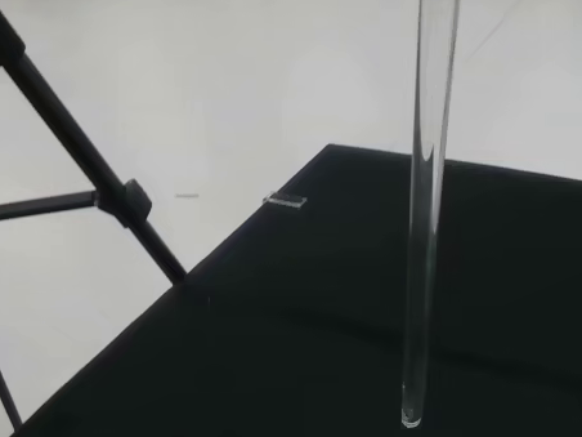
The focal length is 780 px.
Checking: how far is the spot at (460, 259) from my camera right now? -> 74 centimetres or so.
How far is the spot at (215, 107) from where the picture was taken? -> The depth is 276 centimetres.
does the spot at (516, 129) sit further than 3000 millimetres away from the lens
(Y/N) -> N
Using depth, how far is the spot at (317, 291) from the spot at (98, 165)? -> Around 23 centimetres, point to point.
